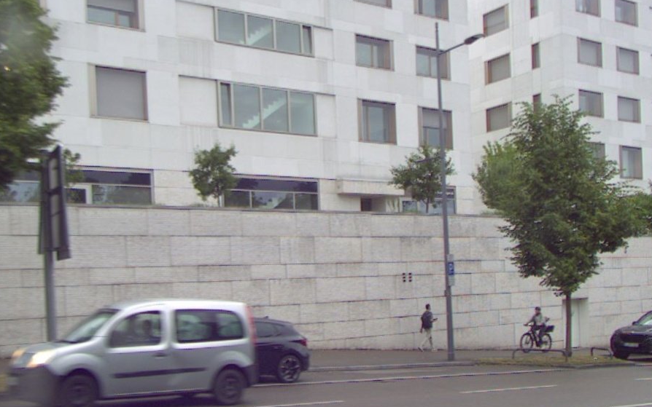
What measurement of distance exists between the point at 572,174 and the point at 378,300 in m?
8.17

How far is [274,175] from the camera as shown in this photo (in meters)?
31.5

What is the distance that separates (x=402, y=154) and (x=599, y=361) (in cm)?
1565

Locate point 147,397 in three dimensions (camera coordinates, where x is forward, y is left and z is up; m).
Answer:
(12.15, 3.15, -3.29)

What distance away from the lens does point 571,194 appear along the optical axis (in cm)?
2410

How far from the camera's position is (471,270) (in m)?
31.3

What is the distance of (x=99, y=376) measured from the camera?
34.8ft

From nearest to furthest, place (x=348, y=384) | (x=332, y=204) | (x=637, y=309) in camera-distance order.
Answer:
(x=348, y=384), (x=332, y=204), (x=637, y=309)

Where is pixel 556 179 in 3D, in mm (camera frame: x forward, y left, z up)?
(24286, -7222, 638)

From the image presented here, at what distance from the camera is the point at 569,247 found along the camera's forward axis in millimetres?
22746

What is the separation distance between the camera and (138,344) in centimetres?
1110

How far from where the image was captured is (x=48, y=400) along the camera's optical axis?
11.5 m

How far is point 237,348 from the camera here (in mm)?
12183

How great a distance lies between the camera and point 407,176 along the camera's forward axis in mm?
31238

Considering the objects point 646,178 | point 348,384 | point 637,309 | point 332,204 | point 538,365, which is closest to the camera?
point 348,384

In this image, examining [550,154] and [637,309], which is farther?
[637,309]

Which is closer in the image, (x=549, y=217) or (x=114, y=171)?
(x=549, y=217)

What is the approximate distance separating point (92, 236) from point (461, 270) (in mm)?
16132

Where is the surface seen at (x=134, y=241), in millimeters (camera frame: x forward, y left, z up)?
(21982, 6016, -1103)

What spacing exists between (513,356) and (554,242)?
3.88 meters

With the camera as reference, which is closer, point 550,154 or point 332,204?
point 550,154

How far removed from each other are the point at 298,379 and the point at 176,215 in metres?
8.81

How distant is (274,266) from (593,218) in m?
10.1
